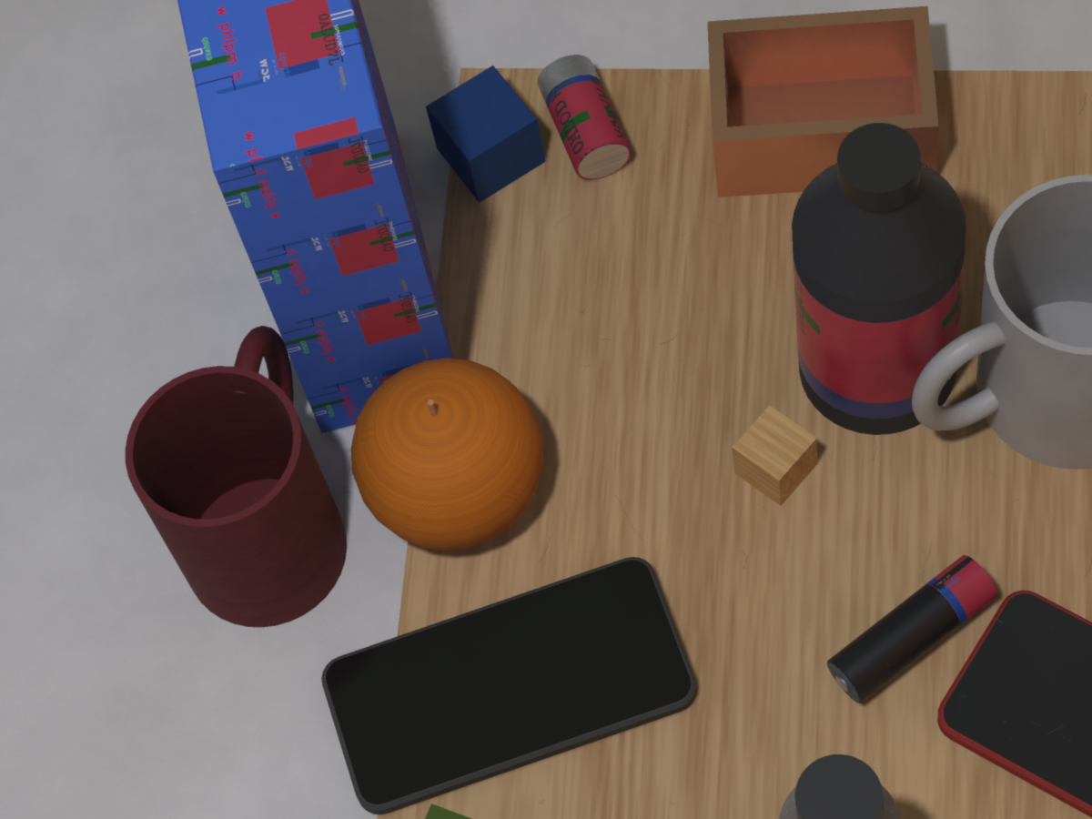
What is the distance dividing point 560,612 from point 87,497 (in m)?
0.211

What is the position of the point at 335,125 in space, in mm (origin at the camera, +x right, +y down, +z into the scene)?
(-74, -100, 935)

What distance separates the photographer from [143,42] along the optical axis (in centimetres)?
122.1

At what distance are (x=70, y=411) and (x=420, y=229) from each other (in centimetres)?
16.9

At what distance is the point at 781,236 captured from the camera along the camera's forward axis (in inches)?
44.78

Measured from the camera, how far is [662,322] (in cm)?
112.5

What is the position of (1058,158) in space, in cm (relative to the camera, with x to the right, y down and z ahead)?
(22.0, -10.8, 114.0)

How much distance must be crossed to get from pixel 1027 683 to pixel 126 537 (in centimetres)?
37.4

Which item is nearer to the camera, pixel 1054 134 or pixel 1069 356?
pixel 1069 356

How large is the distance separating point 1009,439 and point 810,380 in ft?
0.275

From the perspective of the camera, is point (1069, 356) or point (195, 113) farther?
point (195, 113)

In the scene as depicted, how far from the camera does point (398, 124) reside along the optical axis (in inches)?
46.68

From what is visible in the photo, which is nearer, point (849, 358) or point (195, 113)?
point (849, 358)

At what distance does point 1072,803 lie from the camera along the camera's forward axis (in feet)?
3.297

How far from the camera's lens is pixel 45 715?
1.074 meters

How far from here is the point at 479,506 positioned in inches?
40.85

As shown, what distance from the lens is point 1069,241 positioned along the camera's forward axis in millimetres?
1060
